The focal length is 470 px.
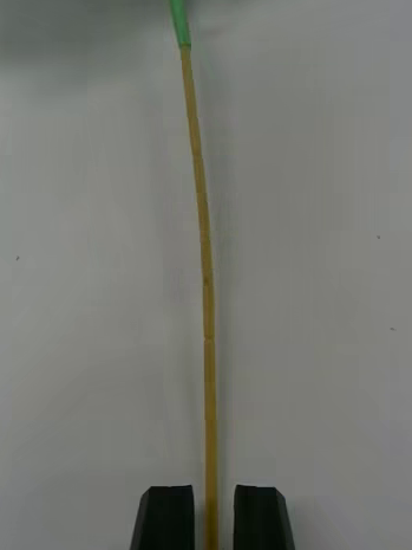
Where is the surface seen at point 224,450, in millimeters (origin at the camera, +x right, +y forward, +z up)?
(5, 117, -44)

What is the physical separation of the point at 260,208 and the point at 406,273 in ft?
0.152

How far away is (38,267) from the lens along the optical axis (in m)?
0.133

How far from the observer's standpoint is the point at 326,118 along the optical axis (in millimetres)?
149

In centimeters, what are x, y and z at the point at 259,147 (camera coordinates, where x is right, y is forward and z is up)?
(1.7, 14.6, 4.0)

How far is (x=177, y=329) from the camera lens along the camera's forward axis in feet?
0.417

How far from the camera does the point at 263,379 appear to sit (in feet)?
0.403

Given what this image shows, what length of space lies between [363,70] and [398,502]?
0.438ft

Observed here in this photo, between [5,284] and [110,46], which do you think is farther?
[110,46]

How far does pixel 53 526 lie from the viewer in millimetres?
112

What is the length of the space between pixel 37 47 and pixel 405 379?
158mm

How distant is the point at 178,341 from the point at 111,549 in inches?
2.05

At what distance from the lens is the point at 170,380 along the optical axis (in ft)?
0.403

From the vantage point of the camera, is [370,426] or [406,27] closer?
[370,426]

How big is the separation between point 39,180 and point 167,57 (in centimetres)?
6.1

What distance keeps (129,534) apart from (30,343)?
0.179 ft

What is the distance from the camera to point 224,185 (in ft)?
0.464

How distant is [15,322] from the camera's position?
0.421ft

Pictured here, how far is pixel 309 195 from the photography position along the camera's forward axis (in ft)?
0.460

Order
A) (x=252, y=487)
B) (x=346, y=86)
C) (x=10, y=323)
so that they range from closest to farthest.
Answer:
(x=252, y=487) → (x=10, y=323) → (x=346, y=86)

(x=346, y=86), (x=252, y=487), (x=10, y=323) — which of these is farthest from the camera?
(x=346, y=86)

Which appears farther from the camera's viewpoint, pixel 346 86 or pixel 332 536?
pixel 346 86

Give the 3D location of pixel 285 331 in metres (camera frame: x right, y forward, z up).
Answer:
(0.022, 0.127, -0.015)
